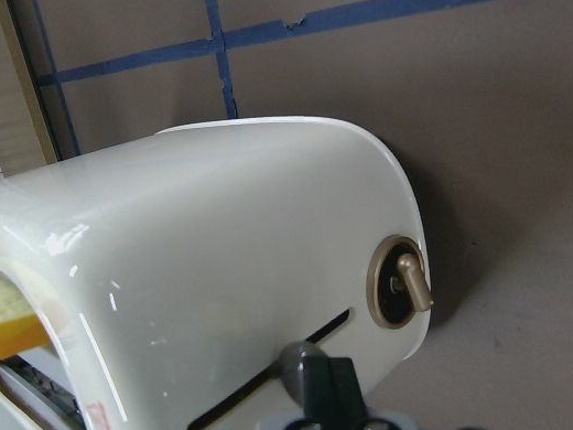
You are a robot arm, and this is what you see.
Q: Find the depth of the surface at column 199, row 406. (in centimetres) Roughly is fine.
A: 16 centimetres
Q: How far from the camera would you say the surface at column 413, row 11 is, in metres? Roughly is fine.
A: 0.21 metres
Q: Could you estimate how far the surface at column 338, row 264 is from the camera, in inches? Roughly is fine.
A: 8 inches
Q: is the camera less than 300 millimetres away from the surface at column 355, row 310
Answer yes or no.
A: yes
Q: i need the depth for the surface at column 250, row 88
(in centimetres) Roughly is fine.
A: 30 centimetres
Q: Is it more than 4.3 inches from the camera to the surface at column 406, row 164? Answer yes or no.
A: yes
